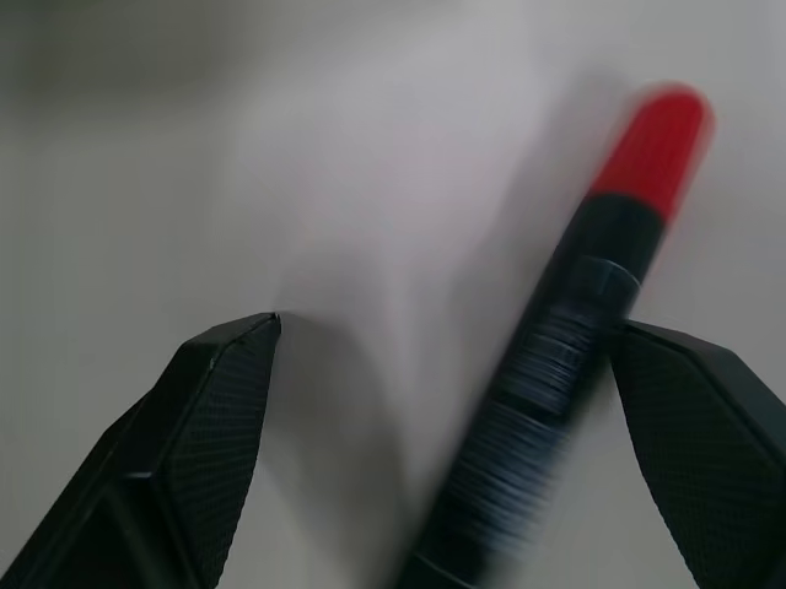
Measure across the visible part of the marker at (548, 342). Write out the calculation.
Real size ≈ 1.7 cm
Edges: (517, 327), (602, 369)
Size in the image = √((602 - 517)² + (369 - 327)²) = 95 px
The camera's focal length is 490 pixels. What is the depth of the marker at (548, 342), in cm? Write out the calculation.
Depth = focal length × real size / size in the image = 490 × 1.7 / 95 = 8.8 cm
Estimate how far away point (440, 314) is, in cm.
10.1
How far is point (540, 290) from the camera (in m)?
0.094
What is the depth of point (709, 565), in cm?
6.6
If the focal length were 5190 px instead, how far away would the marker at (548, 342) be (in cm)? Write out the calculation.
Depth = focal length × real size / size in the image = 5190 × 1.7 / 95 = 92.9 cm
